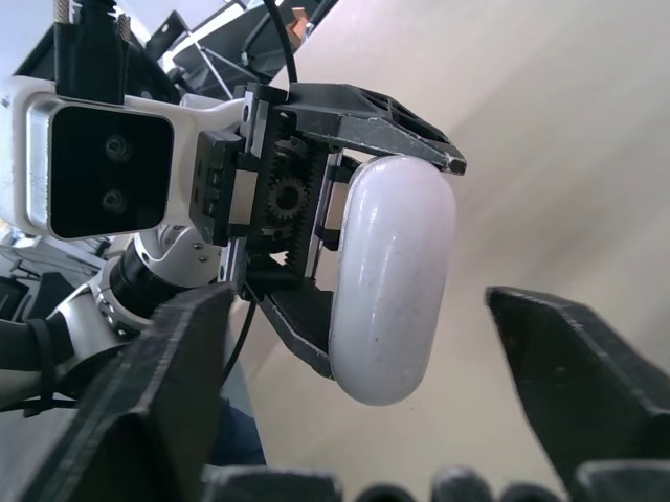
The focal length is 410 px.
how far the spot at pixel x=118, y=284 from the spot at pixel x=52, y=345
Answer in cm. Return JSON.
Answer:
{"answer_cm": 7.3}
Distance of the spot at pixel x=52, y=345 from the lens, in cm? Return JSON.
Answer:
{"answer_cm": 28.5}
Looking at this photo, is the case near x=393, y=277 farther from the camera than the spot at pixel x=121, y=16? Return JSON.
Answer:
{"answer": false}
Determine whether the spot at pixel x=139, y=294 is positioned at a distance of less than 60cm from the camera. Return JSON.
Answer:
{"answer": true}
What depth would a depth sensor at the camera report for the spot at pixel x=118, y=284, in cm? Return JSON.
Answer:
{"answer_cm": 26.8}
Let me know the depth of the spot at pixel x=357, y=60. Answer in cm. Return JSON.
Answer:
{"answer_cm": 44.7}
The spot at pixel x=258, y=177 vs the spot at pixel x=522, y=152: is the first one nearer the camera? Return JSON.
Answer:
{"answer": true}
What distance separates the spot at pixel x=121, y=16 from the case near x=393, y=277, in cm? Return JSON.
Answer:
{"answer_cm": 11.8}
